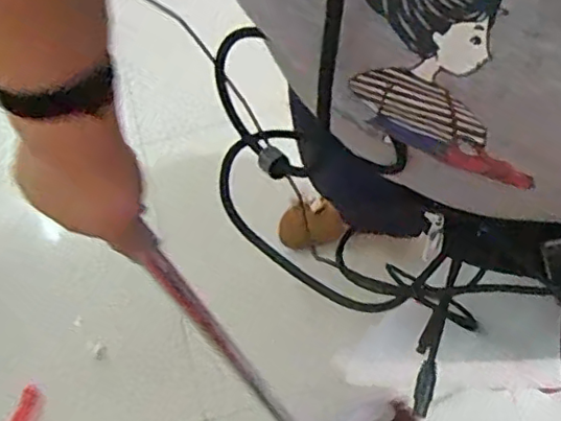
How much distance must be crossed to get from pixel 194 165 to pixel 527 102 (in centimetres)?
99.1

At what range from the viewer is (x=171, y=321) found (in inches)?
52.54

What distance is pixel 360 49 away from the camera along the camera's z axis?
0.728ft

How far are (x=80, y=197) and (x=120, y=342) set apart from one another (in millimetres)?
879

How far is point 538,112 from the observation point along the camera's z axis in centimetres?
20.4

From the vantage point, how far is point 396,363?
2.102 ft

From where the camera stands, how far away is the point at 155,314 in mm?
1344

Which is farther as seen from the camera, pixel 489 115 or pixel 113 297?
pixel 113 297

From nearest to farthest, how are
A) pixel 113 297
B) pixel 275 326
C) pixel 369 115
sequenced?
pixel 369 115 → pixel 275 326 → pixel 113 297

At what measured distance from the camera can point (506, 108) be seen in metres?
0.209

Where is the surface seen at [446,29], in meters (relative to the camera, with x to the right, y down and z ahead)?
(0.055, -0.059, 0.200)

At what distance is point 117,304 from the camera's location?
4.393 ft

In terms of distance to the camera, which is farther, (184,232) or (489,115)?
(184,232)

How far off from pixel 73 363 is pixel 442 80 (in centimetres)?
127.4

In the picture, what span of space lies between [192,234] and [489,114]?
1002mm

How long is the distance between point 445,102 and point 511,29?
4.0cm

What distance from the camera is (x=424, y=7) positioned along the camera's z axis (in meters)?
0.199

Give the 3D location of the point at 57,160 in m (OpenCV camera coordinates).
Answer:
(-0.154, -0.034, 0.474)

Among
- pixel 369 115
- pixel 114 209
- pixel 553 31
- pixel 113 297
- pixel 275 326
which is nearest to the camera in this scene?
pixel 553 31

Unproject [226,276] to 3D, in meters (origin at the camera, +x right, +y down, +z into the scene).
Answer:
(-0.095, 0.124, 1.180)

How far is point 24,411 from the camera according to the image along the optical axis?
1.318 metres

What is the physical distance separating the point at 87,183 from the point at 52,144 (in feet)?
0.129

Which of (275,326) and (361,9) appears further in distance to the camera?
(275,326)
